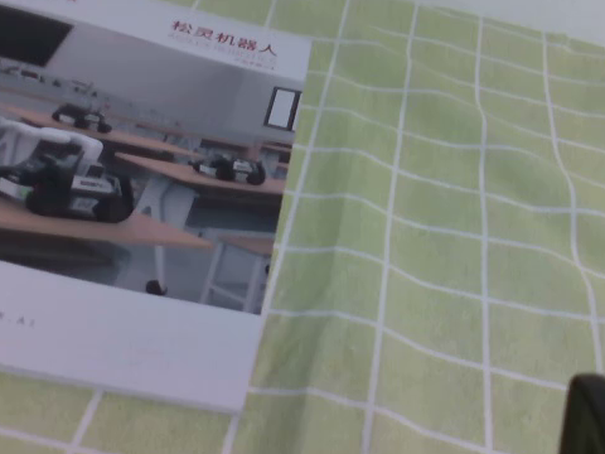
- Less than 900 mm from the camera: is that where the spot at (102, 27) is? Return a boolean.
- True
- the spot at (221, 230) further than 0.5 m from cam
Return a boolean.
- False
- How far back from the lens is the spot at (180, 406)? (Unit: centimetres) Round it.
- It's about 28 cm away.
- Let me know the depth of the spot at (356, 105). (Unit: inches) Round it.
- I'd say 18 in.
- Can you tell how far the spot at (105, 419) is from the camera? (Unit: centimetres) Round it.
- Maybe 27 cm.
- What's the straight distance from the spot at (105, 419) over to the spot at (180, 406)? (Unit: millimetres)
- Around 27 mm.
